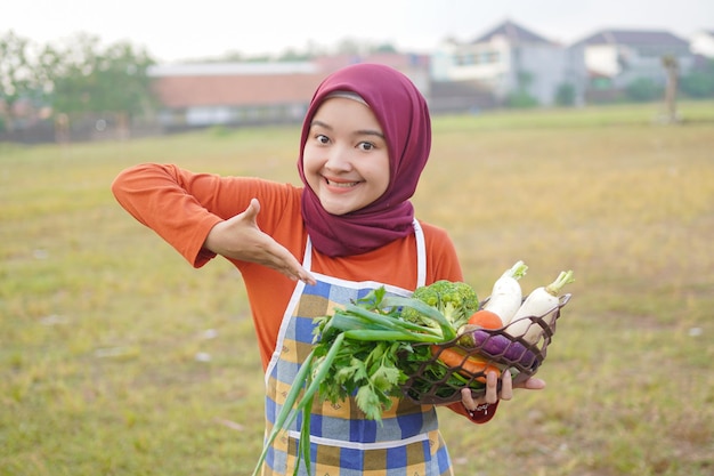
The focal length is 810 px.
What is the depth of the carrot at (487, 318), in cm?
185.3
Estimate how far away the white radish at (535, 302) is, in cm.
190.4
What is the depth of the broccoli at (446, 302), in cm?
188.5
